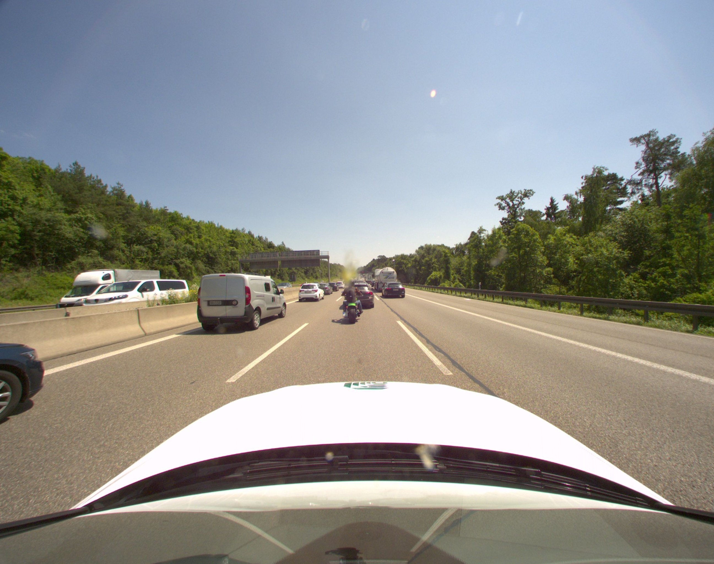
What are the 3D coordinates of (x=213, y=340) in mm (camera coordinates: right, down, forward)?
(-4066, 1613, 7286)

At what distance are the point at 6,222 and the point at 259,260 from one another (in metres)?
38.2

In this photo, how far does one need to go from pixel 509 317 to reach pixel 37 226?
46.8 meters

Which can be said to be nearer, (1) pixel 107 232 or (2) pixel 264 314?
(2) pixel 264 314

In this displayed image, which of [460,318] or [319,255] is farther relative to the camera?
[319,255]

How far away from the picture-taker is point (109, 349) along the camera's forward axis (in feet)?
21.5

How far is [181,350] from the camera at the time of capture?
6.33 meters

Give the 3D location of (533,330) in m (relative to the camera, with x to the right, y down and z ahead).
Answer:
(5.18, 1.48, 8.07)

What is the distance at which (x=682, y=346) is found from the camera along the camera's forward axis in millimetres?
5899

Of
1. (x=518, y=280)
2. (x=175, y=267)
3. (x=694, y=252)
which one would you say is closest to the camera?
(x=694, y=252)

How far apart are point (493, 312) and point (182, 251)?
57.0 meters

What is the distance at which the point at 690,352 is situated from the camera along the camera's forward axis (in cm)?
533

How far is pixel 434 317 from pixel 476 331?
336 cm

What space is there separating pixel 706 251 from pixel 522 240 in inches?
668

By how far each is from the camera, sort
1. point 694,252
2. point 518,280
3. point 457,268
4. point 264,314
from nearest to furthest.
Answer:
1. point 264,314
2. point 694,252
3. point 518,280
4. point 457,268

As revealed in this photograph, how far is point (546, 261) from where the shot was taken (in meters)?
32.7

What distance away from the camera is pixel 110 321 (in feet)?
23.3

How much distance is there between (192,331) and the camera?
346 inches

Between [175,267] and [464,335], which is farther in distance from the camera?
[175,267]

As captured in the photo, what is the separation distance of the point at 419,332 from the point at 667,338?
19.8 ft

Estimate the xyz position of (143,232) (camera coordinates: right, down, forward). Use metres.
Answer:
(-36.90, -7.95, 45.15)

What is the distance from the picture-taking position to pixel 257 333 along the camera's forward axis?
27.0 ft

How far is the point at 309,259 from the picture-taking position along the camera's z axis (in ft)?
209
